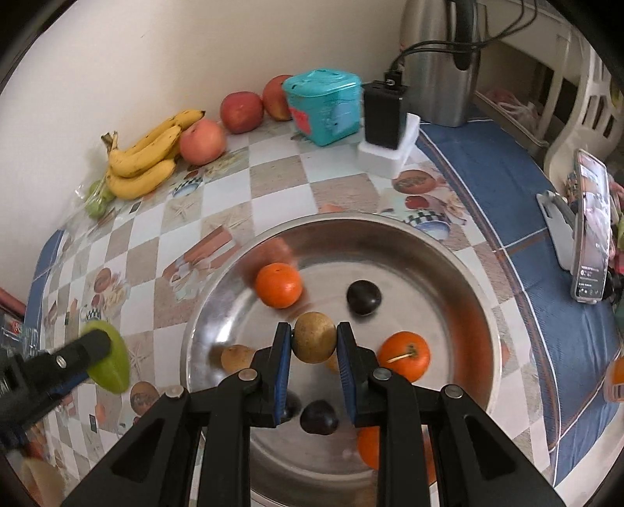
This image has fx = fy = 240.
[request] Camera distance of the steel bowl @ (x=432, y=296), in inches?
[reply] 6.7 inches.
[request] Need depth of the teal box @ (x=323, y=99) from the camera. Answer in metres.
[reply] 0.217 metres.
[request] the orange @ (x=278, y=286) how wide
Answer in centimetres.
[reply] 3.6 centimetres.
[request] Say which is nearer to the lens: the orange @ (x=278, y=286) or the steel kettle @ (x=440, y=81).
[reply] The orange.
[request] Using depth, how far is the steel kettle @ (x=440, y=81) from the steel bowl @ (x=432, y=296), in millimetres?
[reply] 313 millimetres.
